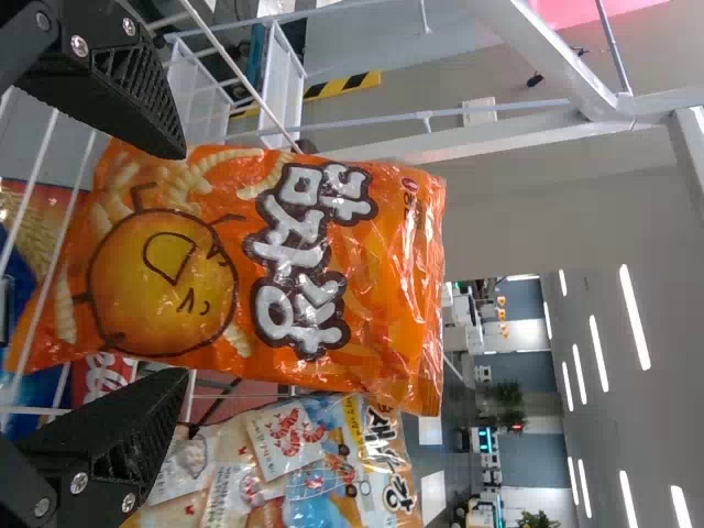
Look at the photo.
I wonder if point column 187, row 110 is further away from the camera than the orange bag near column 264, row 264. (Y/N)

Y

